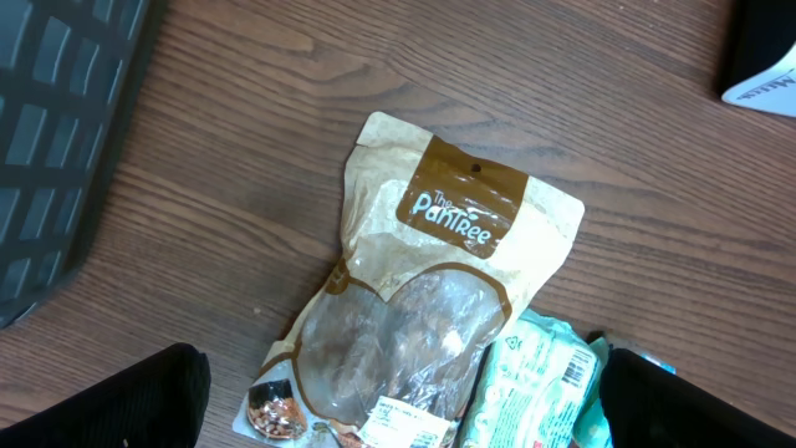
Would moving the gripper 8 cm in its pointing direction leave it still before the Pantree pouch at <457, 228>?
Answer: Yes
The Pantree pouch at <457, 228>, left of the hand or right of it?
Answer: Right, that's it.
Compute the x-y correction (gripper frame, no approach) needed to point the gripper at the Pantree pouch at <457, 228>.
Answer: The gripper should go 3.6 cm right and 4.0 cm down.
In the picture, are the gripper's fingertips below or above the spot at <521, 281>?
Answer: The gripper's fingertips appear below the spot at <521, 281> in the picture.
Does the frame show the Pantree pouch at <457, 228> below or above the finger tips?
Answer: The Pantree pouch at <457, 228> appears above the finger tips in the frame.
